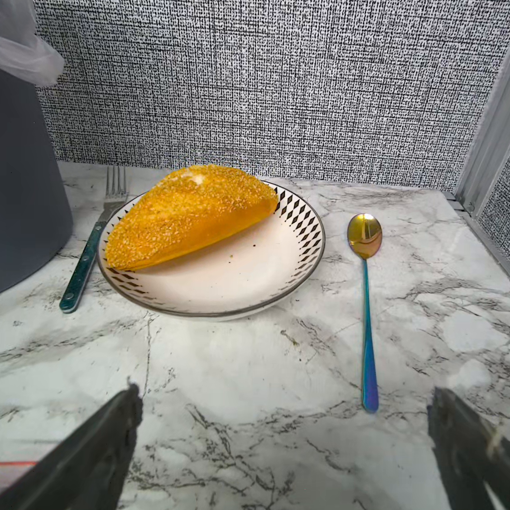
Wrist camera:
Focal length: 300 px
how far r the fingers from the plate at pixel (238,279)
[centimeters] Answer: 19.7 cm
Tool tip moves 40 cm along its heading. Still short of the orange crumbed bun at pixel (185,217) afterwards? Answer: No
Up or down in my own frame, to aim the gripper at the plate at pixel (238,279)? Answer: Down
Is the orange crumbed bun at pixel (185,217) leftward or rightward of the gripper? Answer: Left
